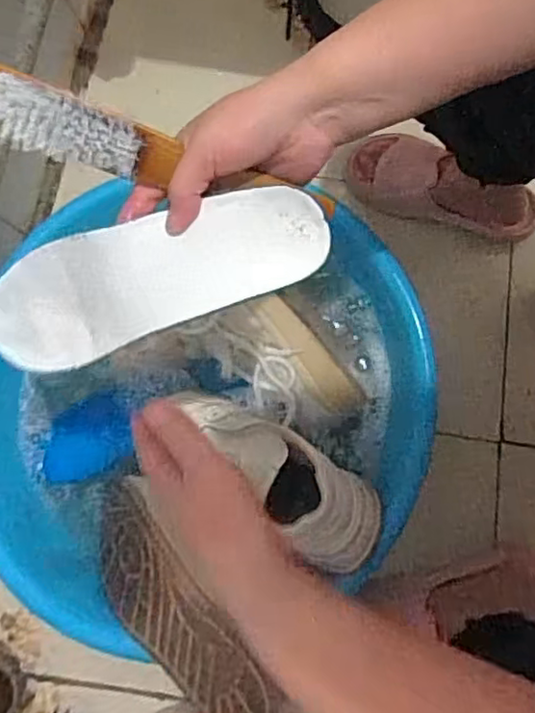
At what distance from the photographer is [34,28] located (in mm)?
656

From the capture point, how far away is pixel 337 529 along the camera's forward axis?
589 millimetres

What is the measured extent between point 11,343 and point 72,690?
1.630 feet

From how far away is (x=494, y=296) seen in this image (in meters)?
0.80

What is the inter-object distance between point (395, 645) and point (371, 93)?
0.28m

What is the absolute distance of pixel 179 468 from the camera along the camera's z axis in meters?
0.40

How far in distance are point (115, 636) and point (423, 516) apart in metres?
0.34

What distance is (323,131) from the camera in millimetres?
347

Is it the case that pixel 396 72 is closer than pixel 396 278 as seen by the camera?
Yes

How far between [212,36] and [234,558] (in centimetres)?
76.1

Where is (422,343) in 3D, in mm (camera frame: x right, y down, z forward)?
(159, -17, 658)

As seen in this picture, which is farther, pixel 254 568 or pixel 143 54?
pixel 143 54

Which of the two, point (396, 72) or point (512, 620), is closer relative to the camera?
point (396, 72)

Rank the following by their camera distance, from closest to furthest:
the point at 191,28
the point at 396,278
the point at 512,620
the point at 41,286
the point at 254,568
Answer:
the point at 254,568
the point at 41,286
the point at 512,620
the point at 396,278
the point at 191,28

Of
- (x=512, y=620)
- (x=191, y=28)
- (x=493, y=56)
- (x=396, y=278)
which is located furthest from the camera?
(x=191, y=28)

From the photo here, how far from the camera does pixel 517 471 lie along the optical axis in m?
0.78

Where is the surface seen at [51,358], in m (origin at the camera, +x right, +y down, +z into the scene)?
(-0.136, -0.004, 0.432)

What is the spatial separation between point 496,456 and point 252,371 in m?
0.31

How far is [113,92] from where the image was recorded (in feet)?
2.91

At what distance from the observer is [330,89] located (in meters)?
0.33

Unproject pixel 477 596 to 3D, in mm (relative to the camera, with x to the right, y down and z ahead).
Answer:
(220, 235, 723)

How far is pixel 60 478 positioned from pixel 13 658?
20.6 cm

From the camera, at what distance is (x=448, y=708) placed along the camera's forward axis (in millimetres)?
317
